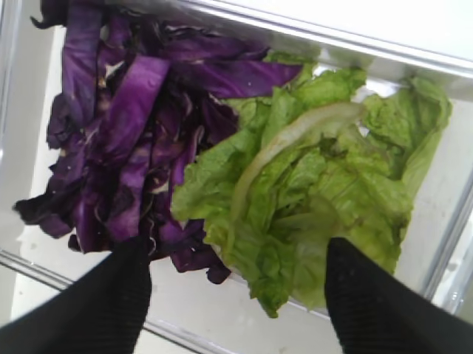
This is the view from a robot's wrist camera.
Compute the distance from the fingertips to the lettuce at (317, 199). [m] 0.058 m.
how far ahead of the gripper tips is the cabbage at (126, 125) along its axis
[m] 0.070 m.
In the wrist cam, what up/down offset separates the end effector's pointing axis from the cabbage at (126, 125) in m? Up: 0.029 m.
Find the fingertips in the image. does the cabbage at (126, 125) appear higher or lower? Higher.
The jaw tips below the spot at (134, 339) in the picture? No.
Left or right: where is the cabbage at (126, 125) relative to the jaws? Left.
